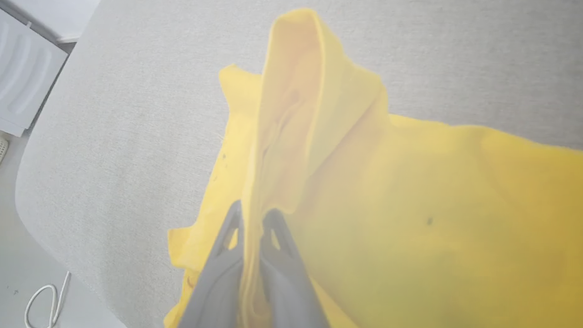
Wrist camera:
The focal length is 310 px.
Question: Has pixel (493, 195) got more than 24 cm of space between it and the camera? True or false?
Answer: false

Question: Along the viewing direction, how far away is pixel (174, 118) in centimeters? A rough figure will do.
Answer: 26

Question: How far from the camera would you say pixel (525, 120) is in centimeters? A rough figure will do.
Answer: 15

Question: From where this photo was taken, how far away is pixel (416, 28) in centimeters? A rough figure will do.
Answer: 19

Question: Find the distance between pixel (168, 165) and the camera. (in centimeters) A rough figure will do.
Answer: 25

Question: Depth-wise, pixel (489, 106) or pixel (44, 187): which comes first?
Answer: pixel (489, 106)

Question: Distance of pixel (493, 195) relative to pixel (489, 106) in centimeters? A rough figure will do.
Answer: 5

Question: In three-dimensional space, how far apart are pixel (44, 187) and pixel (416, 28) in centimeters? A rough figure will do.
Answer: 41

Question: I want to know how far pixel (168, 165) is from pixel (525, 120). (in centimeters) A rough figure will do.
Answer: 23

